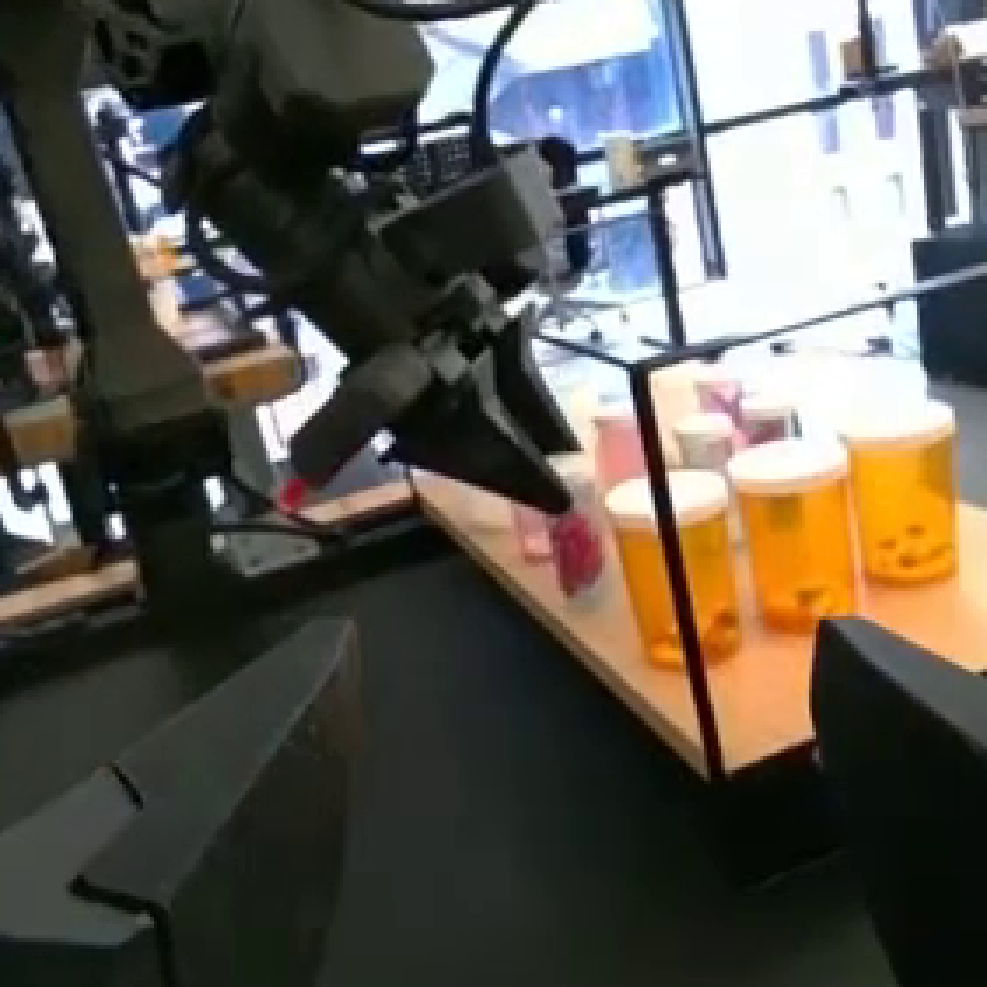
(1) What depth does the camera see the small medicine bottle at (785, 474) at?
Solution: 0.427 meters
(2) In the real world, how wide is the small medicine bottle at (785, 474)?
Solution: 0.041 meters
(3) Length of the small medicine bottle at (785, 474) (longest side)?
Solution: 0.073 meters
(4) Depth estimate for the round cap at (911, 425), please.
Solution: 0.446 meters
